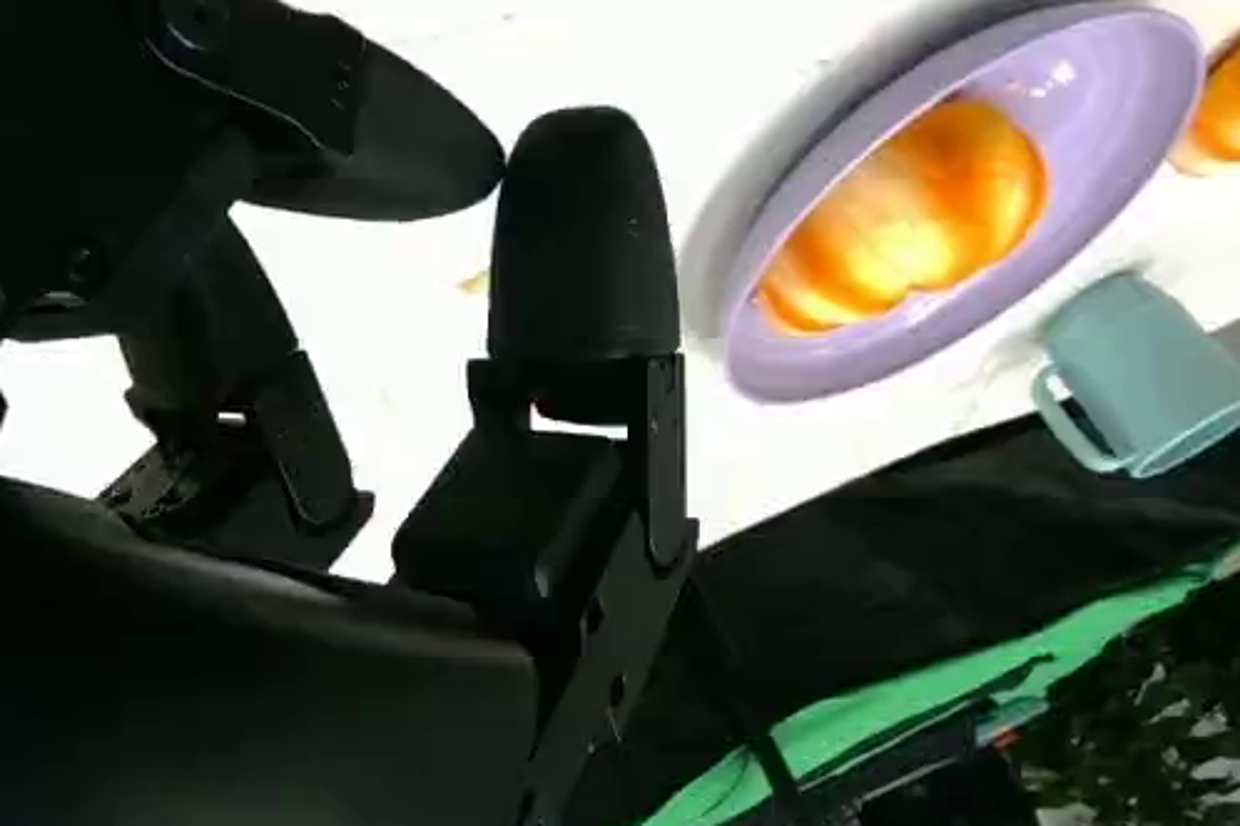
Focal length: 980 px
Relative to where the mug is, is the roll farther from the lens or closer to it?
Closer
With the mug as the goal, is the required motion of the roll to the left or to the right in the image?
Right
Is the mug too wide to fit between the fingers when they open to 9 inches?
No
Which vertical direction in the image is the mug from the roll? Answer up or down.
Down
